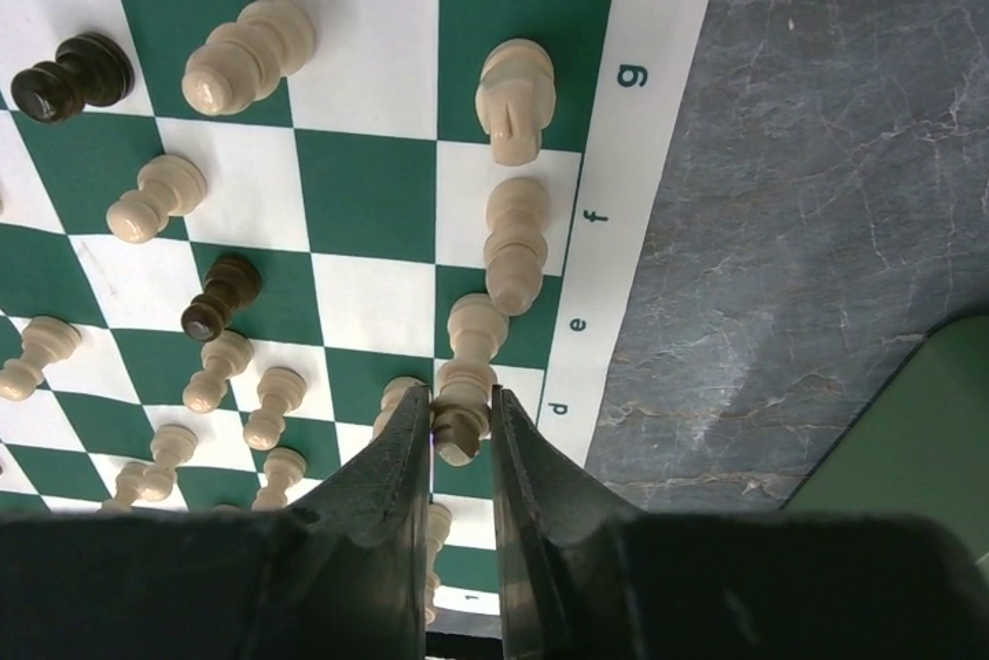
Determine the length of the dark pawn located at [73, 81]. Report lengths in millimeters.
27 millimeters
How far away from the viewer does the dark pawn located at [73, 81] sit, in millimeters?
130 millimeters
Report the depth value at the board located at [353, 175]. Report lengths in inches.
6.2 inches
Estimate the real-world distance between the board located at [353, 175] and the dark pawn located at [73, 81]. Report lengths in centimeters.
6.5 centimeters
